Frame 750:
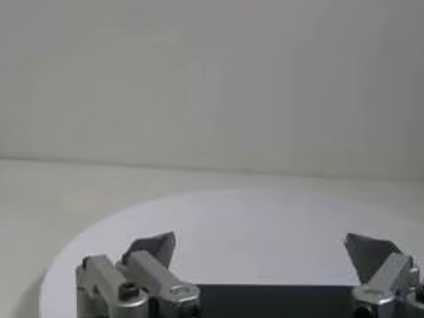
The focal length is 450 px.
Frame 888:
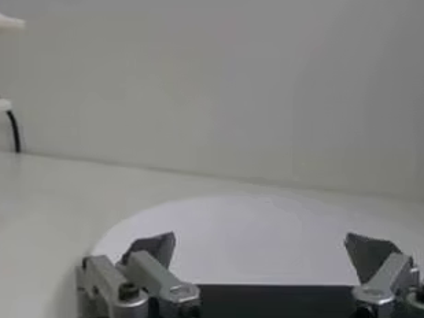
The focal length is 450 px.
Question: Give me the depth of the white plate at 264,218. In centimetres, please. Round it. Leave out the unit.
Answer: 47

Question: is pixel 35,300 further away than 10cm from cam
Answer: yes

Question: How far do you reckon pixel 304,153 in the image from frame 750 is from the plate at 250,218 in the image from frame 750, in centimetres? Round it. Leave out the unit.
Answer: 22

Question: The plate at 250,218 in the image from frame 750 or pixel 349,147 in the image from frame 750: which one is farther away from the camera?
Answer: pixel 349,147 in the image from frame 750

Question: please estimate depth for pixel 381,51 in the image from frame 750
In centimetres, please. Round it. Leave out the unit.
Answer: 57

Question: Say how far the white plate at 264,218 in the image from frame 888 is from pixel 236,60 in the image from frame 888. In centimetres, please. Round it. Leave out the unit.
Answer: 25

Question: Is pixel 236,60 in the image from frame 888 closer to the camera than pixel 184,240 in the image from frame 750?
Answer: no

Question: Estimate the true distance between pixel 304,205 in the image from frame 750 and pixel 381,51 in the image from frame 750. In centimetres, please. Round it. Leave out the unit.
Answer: 26

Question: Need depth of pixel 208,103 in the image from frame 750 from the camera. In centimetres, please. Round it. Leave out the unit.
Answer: 61

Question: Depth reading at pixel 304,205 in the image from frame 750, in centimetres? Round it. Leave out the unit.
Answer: 45

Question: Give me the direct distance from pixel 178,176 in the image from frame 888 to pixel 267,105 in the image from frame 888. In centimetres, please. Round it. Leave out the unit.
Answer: 16

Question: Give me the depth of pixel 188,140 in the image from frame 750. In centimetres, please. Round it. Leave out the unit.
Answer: 63

